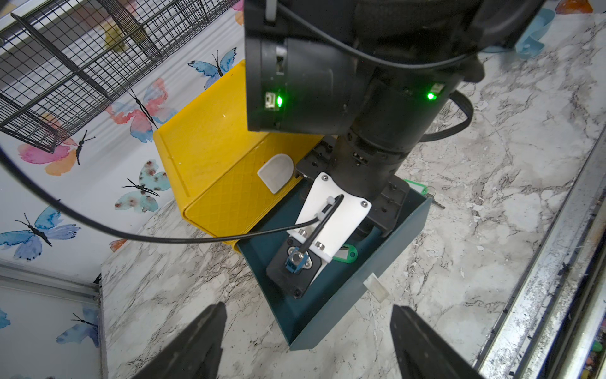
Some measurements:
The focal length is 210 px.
**Question:** What's the distance between point (242, 200) and point (184, 19)? Give it in millimetres.
**Answer:** about 512 millimetres

**Question:** Which is closer to where the photo was taken from, point (191, 87) or point (329, 89)?
**Answer:** point (329, 89)

**Question:** Estimate the distance between the camera and point (145, 30). Give it in millimetres.
**Answer:** about 454 millimetres

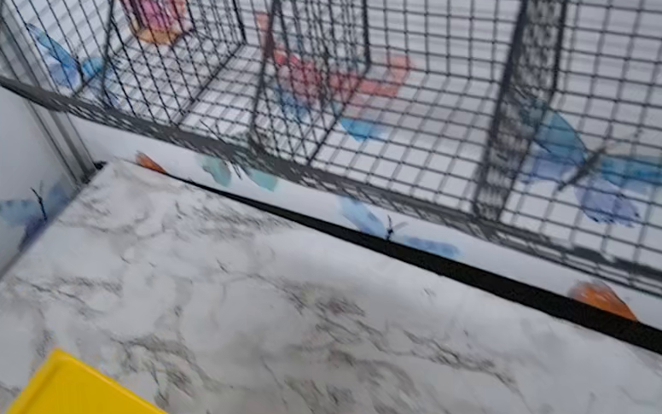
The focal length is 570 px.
**Question:** What's the distance between point (124, 361) and point (217, 306)? Give it in millimetres.
**Answer:** about 114 millimetres

**Question:** Which is closer to where the photo was taken from, point (641, 390) or point (217, 306)?
**Answer:** point (641, 390)

**Question:** Estimate the distance between the camera and point (20, 119). Give it in millimetres.
**Answer:** about 719 millimetres

